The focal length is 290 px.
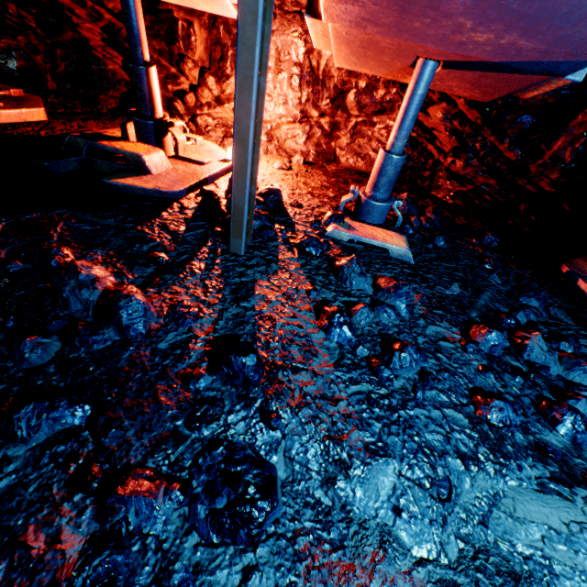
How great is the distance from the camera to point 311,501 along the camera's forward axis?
1.18 metres

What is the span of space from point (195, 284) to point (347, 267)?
3.58ft

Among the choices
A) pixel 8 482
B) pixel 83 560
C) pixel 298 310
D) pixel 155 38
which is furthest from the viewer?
pixel 155 38

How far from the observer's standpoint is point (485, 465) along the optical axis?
1.42m

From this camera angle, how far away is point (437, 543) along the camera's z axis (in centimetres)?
116

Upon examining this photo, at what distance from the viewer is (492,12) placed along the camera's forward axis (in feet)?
4.97

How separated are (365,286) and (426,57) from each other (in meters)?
1.79

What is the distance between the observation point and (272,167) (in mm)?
4188

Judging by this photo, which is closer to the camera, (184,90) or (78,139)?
(78,139)

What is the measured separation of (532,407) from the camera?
1798mm

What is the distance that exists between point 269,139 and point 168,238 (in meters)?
3.46

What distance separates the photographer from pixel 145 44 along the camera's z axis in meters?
2.76

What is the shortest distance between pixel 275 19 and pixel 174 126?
2.22 metres

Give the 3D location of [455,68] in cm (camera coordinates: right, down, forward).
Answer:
(126, -175, 228)

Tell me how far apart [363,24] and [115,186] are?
2264 mm

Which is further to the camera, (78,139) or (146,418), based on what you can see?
(78,139)

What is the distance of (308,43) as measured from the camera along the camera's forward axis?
158 inches

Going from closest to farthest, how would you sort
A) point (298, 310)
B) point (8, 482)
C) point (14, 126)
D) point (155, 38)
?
point (8, 482) < point (298, 310) < point (14, 126) < point (155, 38)

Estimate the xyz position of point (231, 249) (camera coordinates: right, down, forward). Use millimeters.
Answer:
(-471, -332, 2234)

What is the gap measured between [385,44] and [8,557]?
3312mm

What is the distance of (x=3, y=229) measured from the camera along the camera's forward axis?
1918 mm

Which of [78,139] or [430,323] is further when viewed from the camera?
[78,139]

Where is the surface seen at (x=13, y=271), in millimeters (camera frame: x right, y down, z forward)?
(-1660, -133, 1739)
